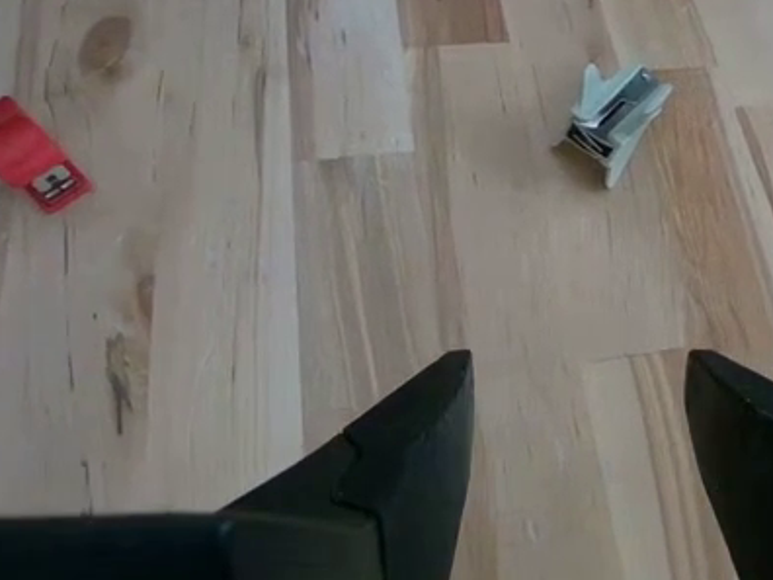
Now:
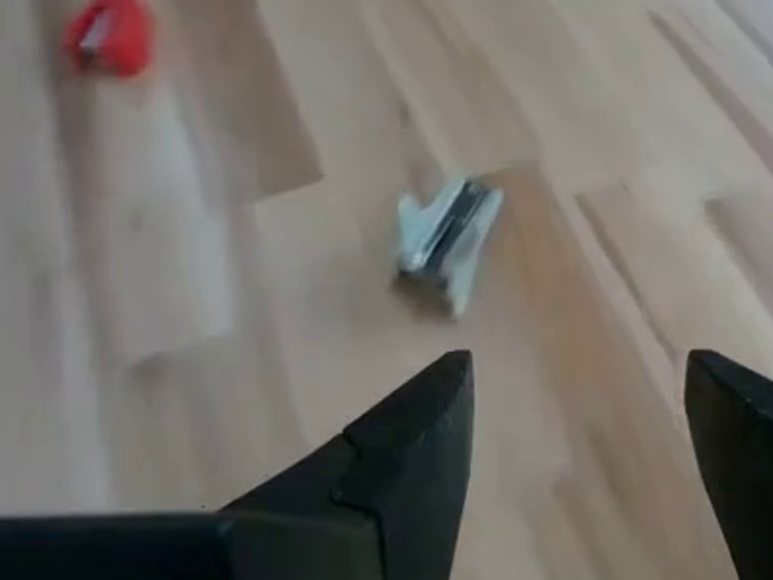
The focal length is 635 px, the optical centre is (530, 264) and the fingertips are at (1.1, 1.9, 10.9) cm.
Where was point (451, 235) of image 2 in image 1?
[621, 111]
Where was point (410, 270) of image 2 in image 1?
[583, 127]
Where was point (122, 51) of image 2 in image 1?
out of view
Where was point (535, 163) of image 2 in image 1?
[705, 69]
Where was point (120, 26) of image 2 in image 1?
out of view
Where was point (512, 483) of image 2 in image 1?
[628, 345]
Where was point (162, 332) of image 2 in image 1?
[349, 139]
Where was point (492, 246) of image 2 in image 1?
[650, 134]
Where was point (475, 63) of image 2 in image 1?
out of view
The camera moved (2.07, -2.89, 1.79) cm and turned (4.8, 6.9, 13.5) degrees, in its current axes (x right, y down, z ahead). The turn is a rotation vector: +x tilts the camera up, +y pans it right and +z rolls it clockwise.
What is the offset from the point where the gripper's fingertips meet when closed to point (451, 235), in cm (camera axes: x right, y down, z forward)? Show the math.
In image 1: (621, 111)
Lens distortion: small
With the camera's turn undone = (621, 111) rotated by (-4.8, -6.9, -13.5) degrees = (513, 159)
Shift in y = 159 - 235 = -76 px
Pixels from centre = 159 - 264 = -105 px
Depth = (focal length × move down - pixels from centre × move ahead) / shift = (635 × (-2.89) - (-105) × 1.79) / (-76) = (-1835.15 - (-187.95)) / (-76) = -1647.2 / (-76) = 21.7 cm
Right of the camera = (x - centre x) × depth / focal length = (451 - 530) × 21.7 / 635 = -2.7 cm
Down from the camera = (y - centre y) × depth / focal length = (235 - 264) × 21.7 / 635 = -1.0 cm
From the fingertips = (right, down, depth) - fingertips = (-2.7, -1.0, 21.7) - (1.1, 1.9, 10.9) = (-3.8, -2.9, 10.8) cm
Would the fingertips close on that exact spot? no
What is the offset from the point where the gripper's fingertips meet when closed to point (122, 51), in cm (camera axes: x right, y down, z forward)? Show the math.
In image 1: out of view, so can't triangulate
Depth ≈ 25.0 cm
Right of the camera ≈ -16.3 cm
Down from the camera ≈ -8.5 cm
From the fingertips = (right, down, depth) - fingertips = (-16.3, -8.5, 25.0) - (1.1, 1.9, 10.9) = (-17.4, -10.4, 14.1) cm
Would the fingertips close on that exact spot? no
